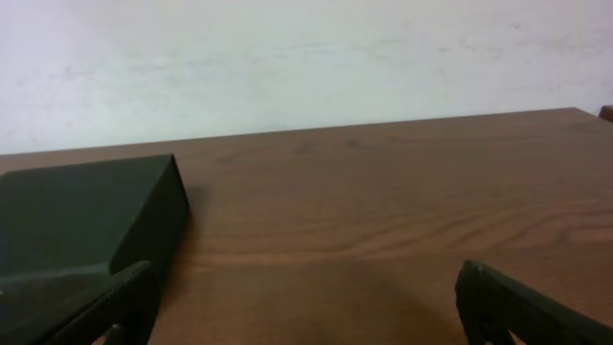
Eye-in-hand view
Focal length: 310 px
Relative to the end effector, the container at 86,220 falls on the left.
The forward distance from the fingertips along the gripper's pointing direction to the container at 86,220 is 155mm.
